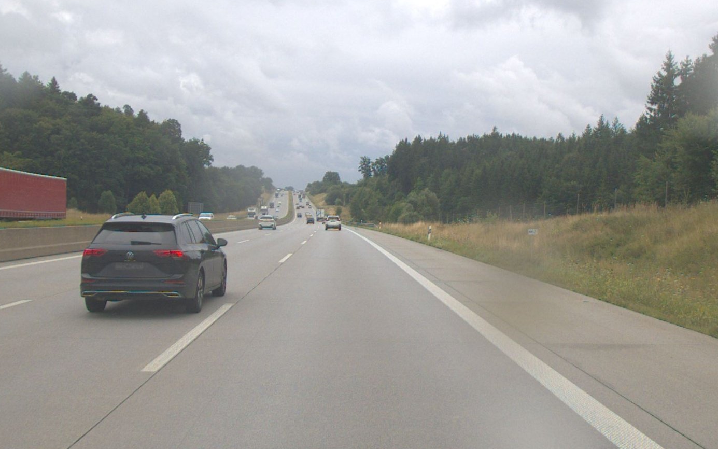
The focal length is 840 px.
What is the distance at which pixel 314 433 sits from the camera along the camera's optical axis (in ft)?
19.3

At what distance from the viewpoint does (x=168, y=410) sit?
6.60 m

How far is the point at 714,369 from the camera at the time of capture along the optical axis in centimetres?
855

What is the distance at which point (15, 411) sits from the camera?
6.41m

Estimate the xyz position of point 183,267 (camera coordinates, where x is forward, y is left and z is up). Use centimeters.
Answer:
(1102, 231, -54)

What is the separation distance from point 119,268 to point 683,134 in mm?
51944

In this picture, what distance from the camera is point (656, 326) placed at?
39.3 feet

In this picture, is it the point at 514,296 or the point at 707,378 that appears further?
the point at 514,296

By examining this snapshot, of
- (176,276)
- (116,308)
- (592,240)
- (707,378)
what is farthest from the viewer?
(592,240)

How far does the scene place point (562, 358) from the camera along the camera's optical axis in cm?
923

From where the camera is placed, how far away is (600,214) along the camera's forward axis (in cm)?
3547

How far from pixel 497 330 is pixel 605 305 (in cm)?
419

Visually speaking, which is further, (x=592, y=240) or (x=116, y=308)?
(x=592, y=240)

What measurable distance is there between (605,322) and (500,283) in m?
7.01

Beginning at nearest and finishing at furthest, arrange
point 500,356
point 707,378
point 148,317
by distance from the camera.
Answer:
point 707,378 < point 500,356 < point 148,317

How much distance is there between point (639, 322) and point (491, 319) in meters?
2.18

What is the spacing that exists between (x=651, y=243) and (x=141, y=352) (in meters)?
22.2

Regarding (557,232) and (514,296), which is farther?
(557,232)

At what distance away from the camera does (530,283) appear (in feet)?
63.1

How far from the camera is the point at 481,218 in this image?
58.2 meters

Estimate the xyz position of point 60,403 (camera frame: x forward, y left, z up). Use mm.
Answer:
(6745, 2397, -1372)

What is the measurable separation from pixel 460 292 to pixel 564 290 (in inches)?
90.8

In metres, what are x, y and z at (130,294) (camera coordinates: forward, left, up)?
(9.90, 2.70, -0.79)
